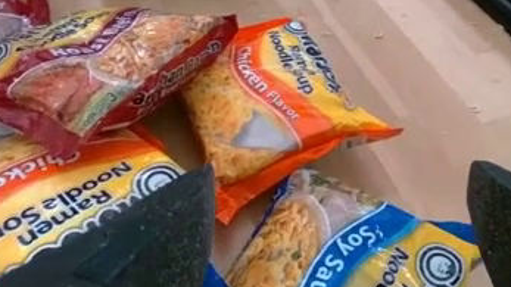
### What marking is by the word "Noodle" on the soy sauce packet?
It has a round black-and-white logo.

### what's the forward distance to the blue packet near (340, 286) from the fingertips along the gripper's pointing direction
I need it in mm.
69 mm.

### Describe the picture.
Several colourful packets of ramen noodles lie on a tan surface, with dark gripper fingers in the foreground.

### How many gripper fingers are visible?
Two gripper fingers are visible.

